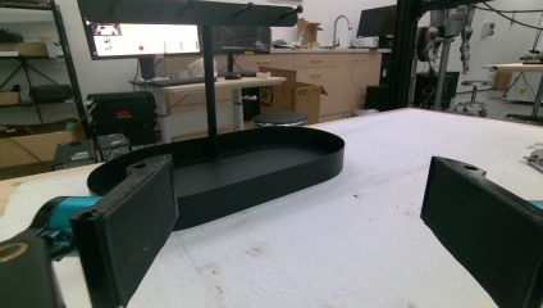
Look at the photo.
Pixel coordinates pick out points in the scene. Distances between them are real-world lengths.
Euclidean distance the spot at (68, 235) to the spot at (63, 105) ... 3.1 m
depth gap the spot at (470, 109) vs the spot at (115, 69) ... 1.0 m
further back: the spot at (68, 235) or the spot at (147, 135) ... the spot at (147, 135)
